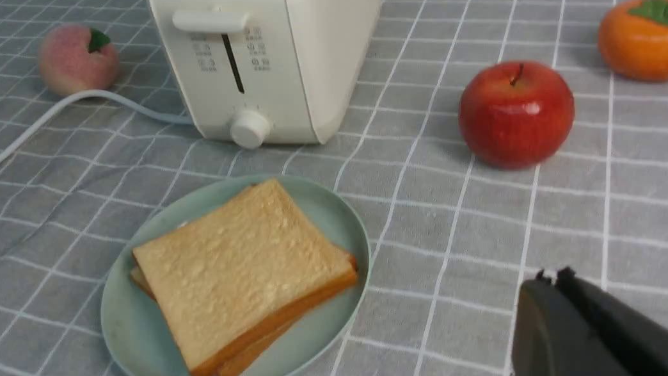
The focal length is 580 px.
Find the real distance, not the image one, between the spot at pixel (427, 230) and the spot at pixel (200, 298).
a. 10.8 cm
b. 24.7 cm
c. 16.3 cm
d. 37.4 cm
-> c
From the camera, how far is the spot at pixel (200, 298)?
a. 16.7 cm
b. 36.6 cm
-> b
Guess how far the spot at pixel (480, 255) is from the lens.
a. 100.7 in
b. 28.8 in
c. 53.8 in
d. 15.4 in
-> d
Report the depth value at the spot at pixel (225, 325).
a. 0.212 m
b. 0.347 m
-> b
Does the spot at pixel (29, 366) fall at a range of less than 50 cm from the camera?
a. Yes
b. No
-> a
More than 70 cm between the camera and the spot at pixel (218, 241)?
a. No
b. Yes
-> a
